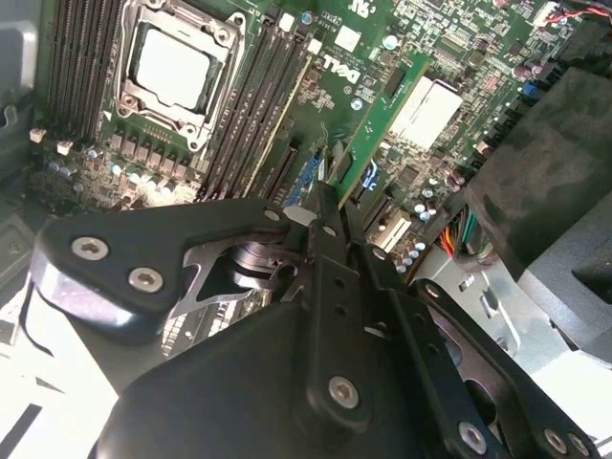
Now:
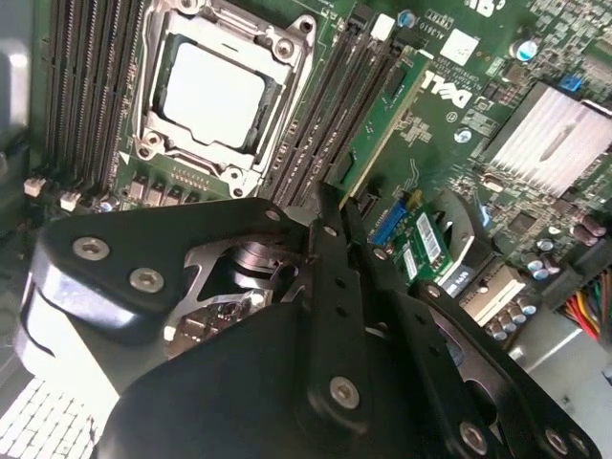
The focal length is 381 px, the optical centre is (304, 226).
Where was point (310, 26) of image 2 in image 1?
[242, 20]
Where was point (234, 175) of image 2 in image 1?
[190, 130]
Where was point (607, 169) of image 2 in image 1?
[464, 133]
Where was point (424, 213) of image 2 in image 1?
[323, 159]
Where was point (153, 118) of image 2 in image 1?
[129, 84]
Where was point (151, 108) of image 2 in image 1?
[127, 77]
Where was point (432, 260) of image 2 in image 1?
hidden
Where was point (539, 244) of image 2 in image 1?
[423, 192]
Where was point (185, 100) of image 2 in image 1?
[153, 72]
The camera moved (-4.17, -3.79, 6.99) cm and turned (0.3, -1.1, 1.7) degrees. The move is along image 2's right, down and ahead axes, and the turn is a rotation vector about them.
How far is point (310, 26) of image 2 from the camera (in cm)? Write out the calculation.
Same point in image 1: (242, 20)
Lens distortion: small
Without the rotation = (242, 20) rotated by (-0.3, 1.1, -1.7) degrees = (244, 25)
Shift in x = 244 - 310 = -66 px
Pixels from centre = 244 - 304 = -60 px
Depth = (focal length * move right - pixels from centre * move ahead) / shift = (381 * (-4.17) - (-60) * 6.99) / (-66) = (-1588.77 - (-419.4)) / (-66) = -1169.37 / (-66) = 17.7 cm
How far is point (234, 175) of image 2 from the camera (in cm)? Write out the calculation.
Same point in image 1: (190, 130)
Lens distortion: small
Without the rotation = (190, 130) rotated by (-0.3, 1.1, -1.7) degrees = (195, 136)
Shift in x = 195 - 234 = -39 px
Pixels from centre = 195 - 304 = -109 px
Depth = (focal length * move right - pixels from centre * move ahead) / shift = (381 * (-4.17) - (-109) * 6.99) / (-39) = (-1588.77 - (-761.91)) / (-39) = -826.86 / (-39) = 21.2 cm
